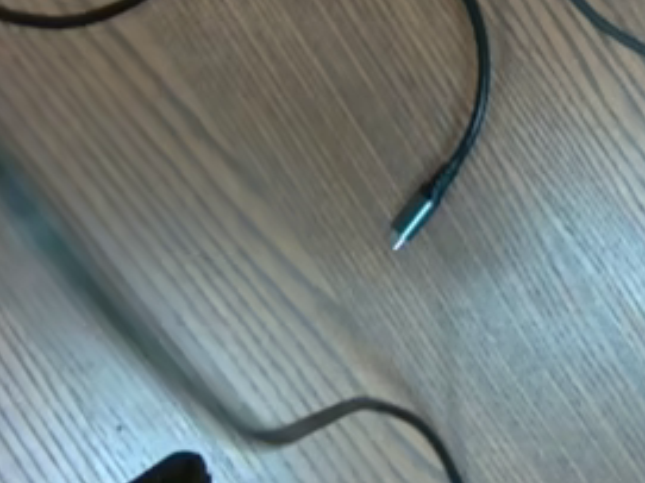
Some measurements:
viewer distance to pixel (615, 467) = 12.6 inches
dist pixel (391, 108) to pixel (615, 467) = 7.2 inches
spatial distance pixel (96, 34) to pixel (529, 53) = 7.0 inches
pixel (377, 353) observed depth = 13.1 inches
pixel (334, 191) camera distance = 12.9 inches
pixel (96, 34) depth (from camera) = 13.3 inches
